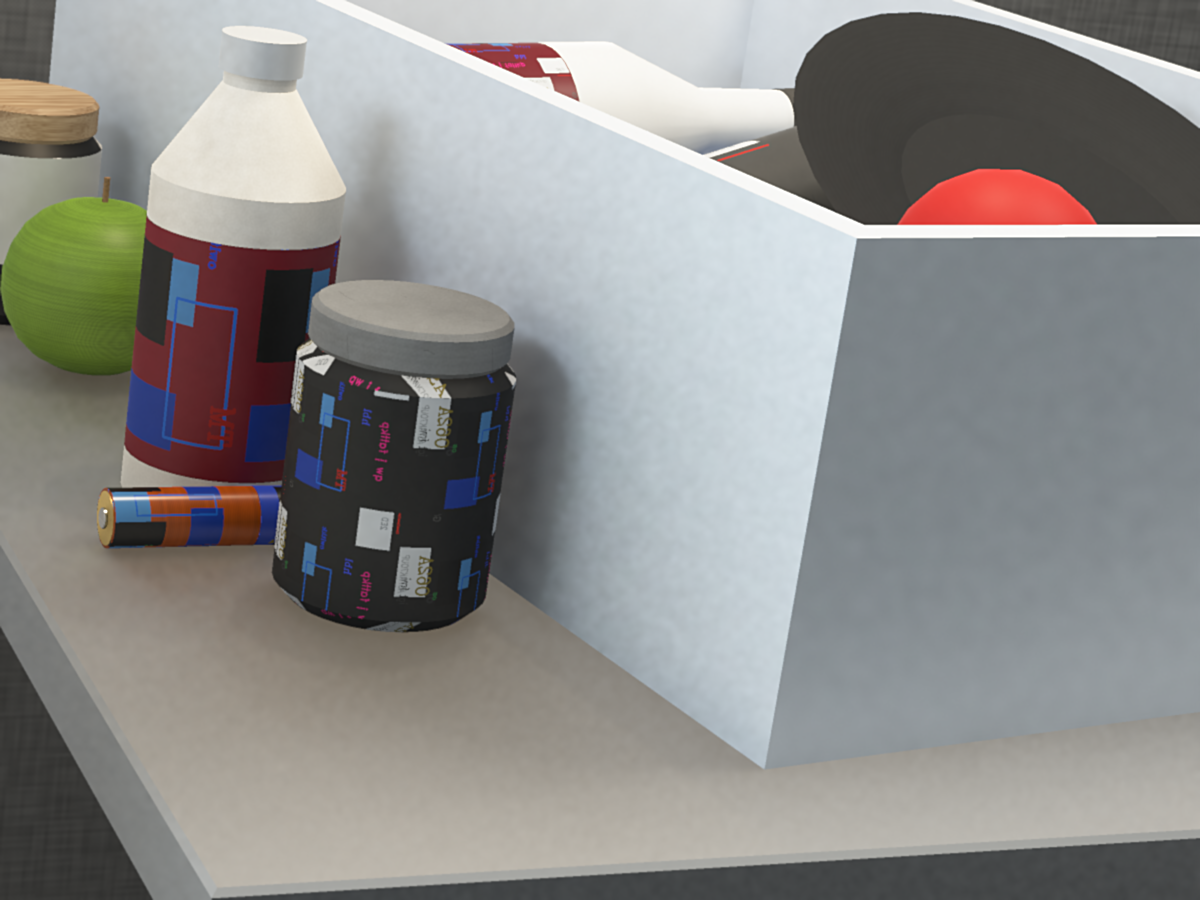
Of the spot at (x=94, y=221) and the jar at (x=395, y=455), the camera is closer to the jar at (x=395, y=455).
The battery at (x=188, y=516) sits 98.6 centimetres from the camera.
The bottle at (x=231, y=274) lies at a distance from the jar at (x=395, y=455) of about 11.8 centimetres.
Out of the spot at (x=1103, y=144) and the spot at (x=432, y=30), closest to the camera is the spot at (x=1103, y=144).
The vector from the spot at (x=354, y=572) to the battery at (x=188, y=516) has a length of 8.1 centimetres.
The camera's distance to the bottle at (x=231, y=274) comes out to 100.0 centimetres.
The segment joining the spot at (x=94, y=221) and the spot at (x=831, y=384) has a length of 41.0 centimetres.
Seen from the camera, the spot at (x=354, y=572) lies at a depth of 93.6 centimetres.
